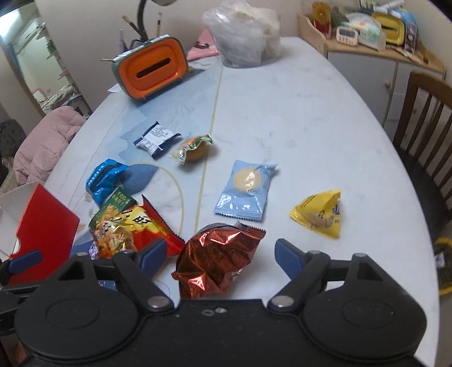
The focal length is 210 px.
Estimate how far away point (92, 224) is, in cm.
28.5
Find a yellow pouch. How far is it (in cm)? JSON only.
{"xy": [317, 212], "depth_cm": 19.4}
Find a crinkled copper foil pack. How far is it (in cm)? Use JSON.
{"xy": [212, 258], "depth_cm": 14.9}
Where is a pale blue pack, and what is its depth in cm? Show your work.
Pixel: (245, 203)
Endpoints: (227, 183), (267, 194)
Size in the image = sqrt((267 - 227)^2 + (194 - 183)^2) = 41 px
True size: about 5.2 cm
Distance = focal length * true size / size in the image = 210 * 5.2 / 41 = 26.6 cm
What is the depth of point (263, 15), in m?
0.406
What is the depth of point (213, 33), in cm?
46.7
